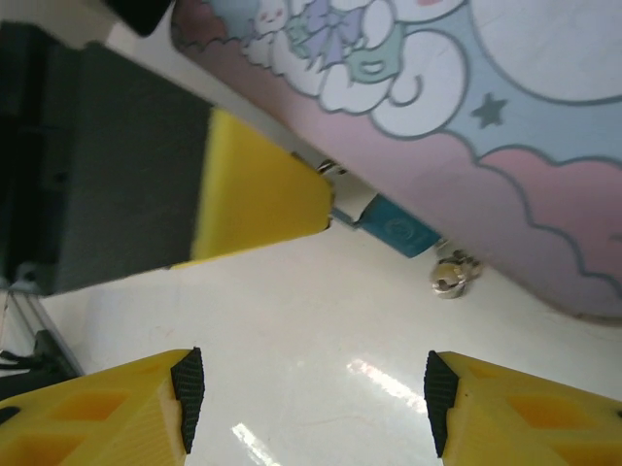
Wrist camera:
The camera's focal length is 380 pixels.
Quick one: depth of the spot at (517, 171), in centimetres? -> 6.3 centimetres.
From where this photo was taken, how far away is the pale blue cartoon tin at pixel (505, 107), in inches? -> 2.6 inches.
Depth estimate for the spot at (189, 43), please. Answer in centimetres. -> 13.6 centimetres.
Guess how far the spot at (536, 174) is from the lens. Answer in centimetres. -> 6.1 centimetres.
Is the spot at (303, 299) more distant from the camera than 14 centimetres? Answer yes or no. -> Yes.
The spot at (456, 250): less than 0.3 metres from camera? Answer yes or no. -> Yes.
